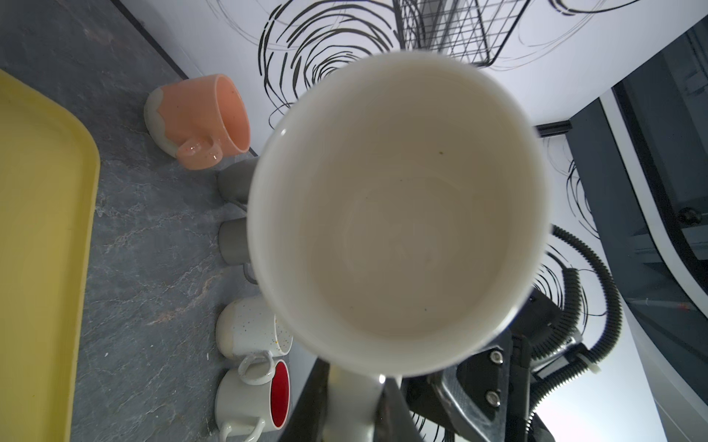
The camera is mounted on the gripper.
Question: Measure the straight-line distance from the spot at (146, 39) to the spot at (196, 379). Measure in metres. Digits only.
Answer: 0.417

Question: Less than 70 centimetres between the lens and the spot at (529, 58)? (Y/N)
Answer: Y

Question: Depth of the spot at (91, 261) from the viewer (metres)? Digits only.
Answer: 0.214

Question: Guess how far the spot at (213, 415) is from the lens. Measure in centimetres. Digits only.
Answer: 33.5

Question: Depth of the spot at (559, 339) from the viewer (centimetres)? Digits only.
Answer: 19.0

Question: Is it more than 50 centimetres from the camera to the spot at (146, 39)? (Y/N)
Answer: N

